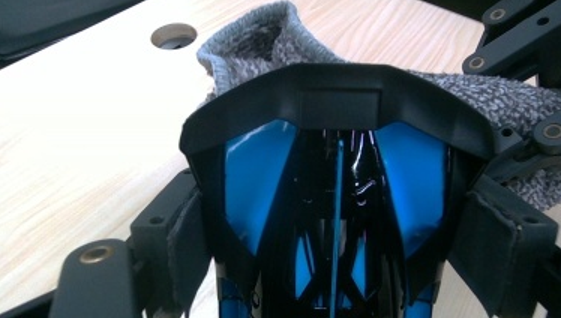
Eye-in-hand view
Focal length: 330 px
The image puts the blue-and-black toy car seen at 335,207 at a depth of 7.5 centimetres.
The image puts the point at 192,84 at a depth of 31.4 centimetres.
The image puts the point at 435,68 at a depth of 33.3 centimetres.
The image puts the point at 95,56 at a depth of 33.7 centimetres.
